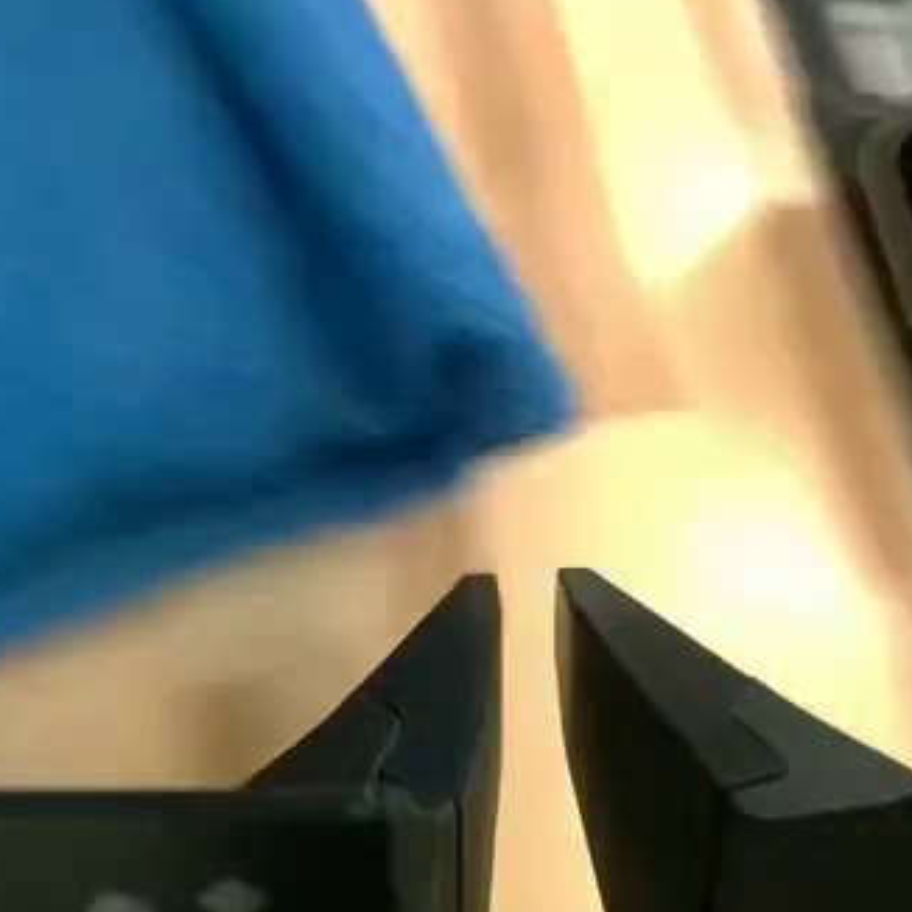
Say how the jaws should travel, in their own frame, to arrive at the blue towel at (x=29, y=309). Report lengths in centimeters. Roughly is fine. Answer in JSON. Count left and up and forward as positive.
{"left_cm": 6, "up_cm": 3, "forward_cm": 2}
